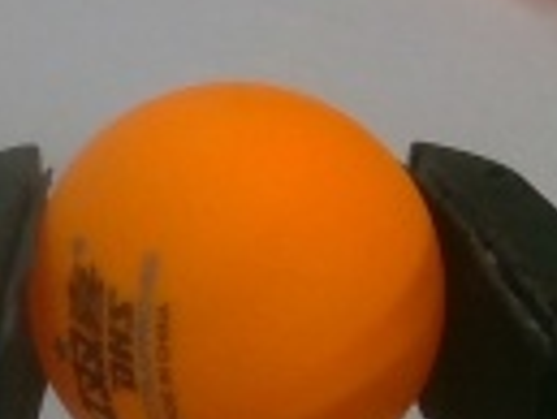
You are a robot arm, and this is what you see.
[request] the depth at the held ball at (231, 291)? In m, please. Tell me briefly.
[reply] 0.07m or so.
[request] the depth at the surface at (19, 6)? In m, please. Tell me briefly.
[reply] 0.24m or so.
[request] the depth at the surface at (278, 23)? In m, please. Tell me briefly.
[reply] 0.27m or so.
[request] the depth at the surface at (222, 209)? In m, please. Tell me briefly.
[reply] 0.07m or so.
